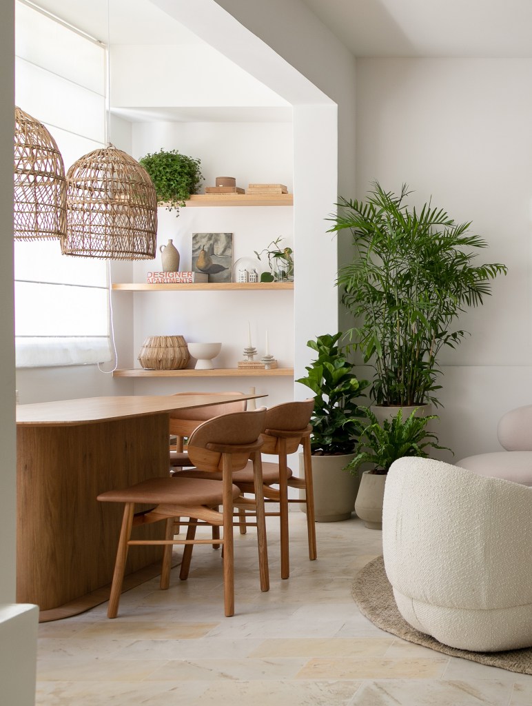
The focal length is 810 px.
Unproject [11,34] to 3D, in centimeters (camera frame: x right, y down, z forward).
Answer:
(-51, -64, 163)

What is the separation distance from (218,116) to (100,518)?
3578 mm

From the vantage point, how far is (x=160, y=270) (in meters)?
6.42

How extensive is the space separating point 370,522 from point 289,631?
77.0 inches

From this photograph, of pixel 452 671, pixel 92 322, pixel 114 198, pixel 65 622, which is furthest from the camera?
pixel 92 322

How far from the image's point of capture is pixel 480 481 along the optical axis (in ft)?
8.68

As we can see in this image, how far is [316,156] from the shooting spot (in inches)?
221

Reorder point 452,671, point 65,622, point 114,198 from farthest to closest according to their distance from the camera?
point 114,198
point 65,622
point 452,671

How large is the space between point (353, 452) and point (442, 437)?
96 cm

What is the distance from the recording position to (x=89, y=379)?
5.87 meters

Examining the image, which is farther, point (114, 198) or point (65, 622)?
point (114, 198)

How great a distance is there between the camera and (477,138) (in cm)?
595

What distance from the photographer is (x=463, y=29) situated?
17.7 feet

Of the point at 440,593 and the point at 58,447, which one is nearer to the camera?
the point at 440,593

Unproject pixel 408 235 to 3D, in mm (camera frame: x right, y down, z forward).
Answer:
(934, -767, 5285)

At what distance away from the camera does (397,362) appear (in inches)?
215

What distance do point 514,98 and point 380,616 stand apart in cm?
422

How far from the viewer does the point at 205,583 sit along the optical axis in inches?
147

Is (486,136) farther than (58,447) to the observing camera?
Yes

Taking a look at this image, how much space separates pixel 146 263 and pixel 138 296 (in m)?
0.27

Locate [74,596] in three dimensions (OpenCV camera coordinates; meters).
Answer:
(-0.82, 1.04, 3.46)

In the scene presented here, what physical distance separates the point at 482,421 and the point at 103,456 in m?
3.23

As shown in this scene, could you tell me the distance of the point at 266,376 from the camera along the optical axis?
6.33 meters
